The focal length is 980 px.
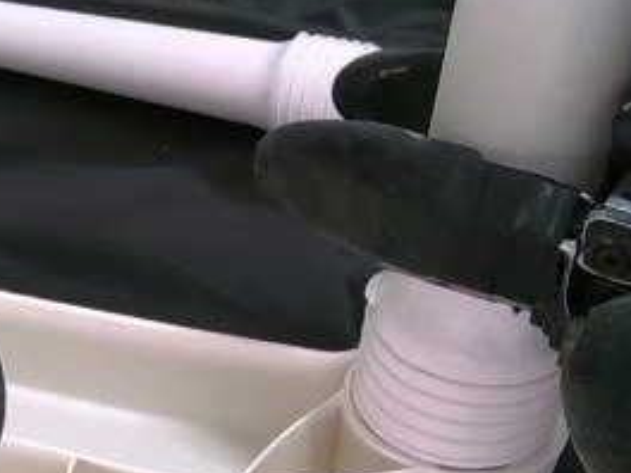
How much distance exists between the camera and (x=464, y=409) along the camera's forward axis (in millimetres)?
217

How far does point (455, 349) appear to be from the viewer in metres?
0.21

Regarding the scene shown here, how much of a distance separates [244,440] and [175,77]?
19.1cm

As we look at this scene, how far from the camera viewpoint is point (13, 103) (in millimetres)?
434

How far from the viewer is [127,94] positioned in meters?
0.41

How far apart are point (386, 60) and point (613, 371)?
0.580ft

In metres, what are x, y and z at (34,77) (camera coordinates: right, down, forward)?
(-0.134, -0.076, 0.456)

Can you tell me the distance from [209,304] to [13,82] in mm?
192

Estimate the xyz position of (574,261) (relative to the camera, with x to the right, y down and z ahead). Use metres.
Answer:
(0.046, 0.005, 0.180)

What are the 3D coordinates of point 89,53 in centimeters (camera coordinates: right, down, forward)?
(-9.7, -7.9, 41.2)

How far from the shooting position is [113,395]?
0.27 m

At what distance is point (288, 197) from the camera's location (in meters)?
0.20

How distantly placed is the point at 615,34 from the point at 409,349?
0.254 feet

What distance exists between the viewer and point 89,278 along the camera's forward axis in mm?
331

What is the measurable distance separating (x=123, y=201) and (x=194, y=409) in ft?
0.44

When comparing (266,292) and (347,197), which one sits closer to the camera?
(347,197)

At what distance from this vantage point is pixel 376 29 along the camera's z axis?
517 millimetres

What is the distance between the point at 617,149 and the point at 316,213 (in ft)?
0.19

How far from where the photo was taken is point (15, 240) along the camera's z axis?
346mm

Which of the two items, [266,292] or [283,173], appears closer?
[283,173]
